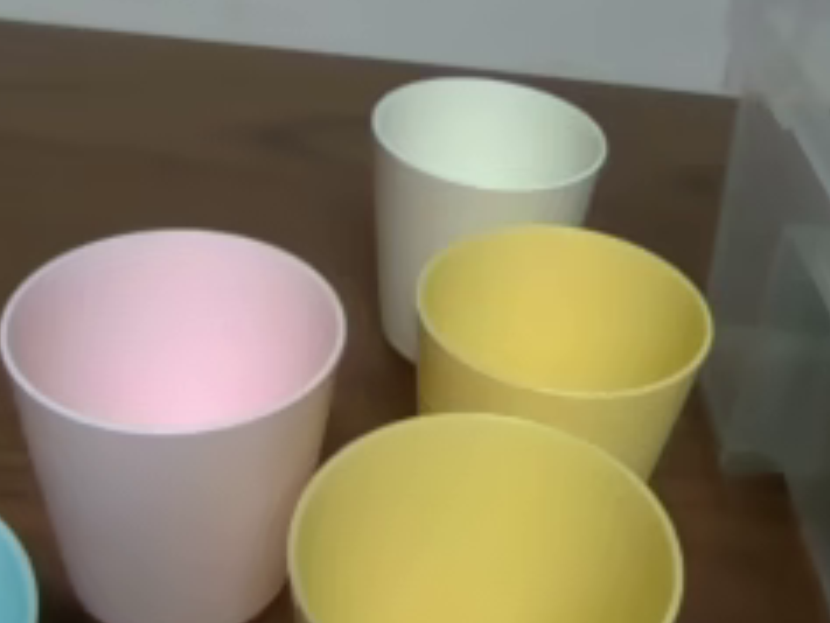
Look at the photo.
If you stood beside the camera facing the same way as the lens, which side is the pink cup near [176, 323] on, right or left? left
Would a rightward swipe starting at the white cup near [488, 148], as seen by the camera, head toward the pink cup near [176, 323]? no
